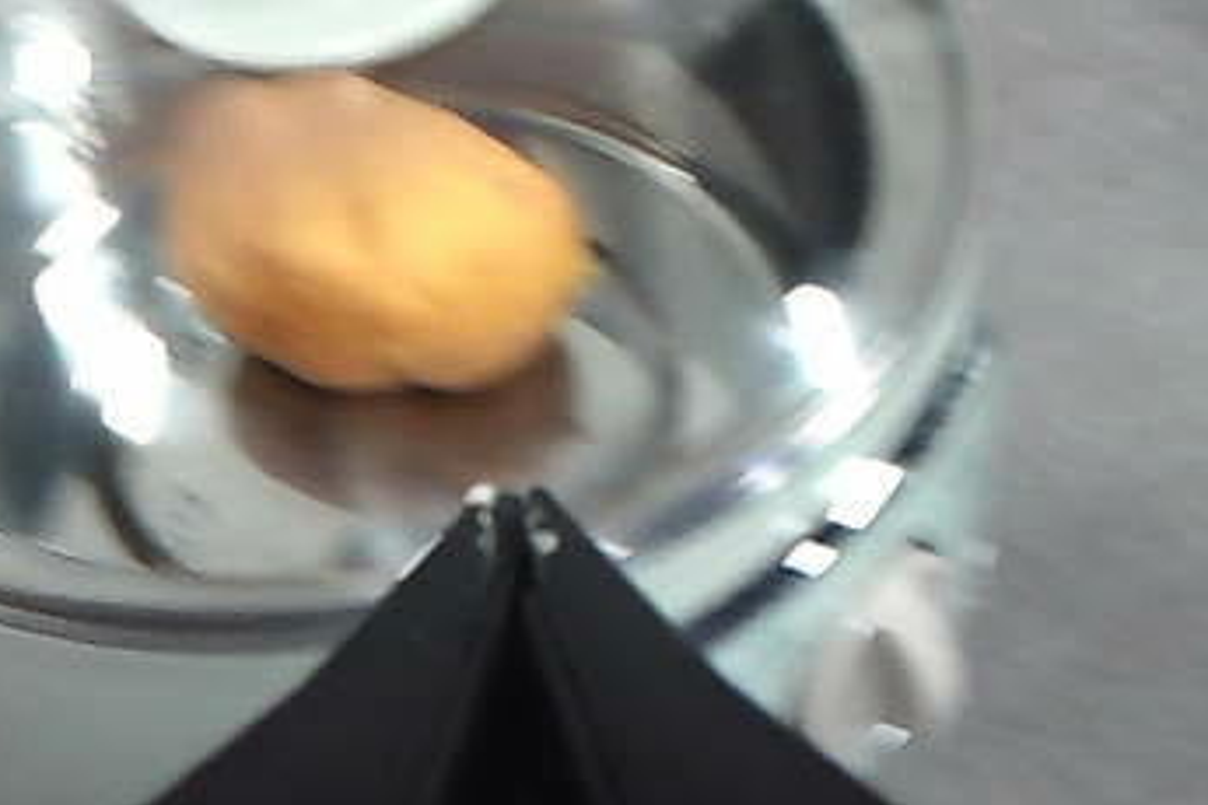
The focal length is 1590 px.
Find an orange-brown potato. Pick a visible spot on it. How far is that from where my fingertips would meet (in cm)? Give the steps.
Where the fingertips would meet: at (512, 544), depth ≈ 13.3 cm
Orange-brown potato: at (365, 239), depth ≈ 32.9 cm
Forward = object depth - fingertip depth = 32.9 - 13.3 = 19.6 cm
Right of the fingertips ≈ -3.0 cm
Down from the fingertips ≈ -2.3 cm
Straight-line distance = √(forward² + right² + down²) = √(19.6² + (-3.0)² + (-2.3)²) = 20.0 cm
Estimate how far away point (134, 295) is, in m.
0.381
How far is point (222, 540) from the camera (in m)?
0.356
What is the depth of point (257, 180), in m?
0.340
